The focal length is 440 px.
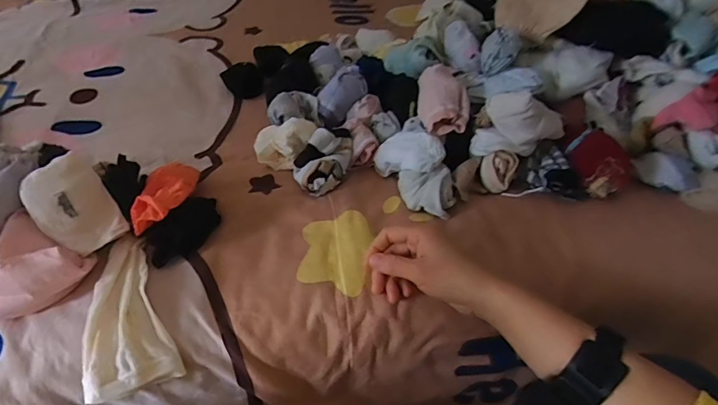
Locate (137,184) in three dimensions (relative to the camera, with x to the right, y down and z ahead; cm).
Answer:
(-26.3, -2.1, 51.8)

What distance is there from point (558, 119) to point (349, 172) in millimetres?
268

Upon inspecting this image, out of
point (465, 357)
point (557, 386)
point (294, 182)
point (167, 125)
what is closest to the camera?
point (557, 386)

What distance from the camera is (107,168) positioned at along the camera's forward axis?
0.503m

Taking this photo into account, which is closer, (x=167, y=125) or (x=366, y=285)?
(x=366, y=285)

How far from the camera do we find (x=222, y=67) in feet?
2.748

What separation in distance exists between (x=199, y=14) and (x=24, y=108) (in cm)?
48.6

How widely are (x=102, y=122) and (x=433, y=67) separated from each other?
508mm

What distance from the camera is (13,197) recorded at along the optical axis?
431 millimetres

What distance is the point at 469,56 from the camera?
62.0 cm

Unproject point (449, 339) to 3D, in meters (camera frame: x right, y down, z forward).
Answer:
(0.097, 0.146, 0.469)

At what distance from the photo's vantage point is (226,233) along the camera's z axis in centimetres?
50.1

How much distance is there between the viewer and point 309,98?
0.632m

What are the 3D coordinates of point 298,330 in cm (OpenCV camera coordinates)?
(-6.1, 12.8, 43.8)

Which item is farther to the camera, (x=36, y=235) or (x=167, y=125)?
(x=167, y=125)

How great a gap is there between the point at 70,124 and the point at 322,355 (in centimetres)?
52.8

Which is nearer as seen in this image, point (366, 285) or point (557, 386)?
point (557, 386)

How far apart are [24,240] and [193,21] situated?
73.8 cm

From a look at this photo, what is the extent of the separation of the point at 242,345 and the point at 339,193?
0.219 m

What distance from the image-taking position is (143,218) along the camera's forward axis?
0.446 m

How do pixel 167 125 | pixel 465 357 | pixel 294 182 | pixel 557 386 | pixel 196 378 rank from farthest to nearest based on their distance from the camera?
pixel 167 125 → pixel 294 182 → pixel 465 357 → pixel 196 378 → pixel 557 386

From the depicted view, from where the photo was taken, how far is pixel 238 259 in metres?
0.479

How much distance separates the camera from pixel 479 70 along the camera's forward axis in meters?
0.612
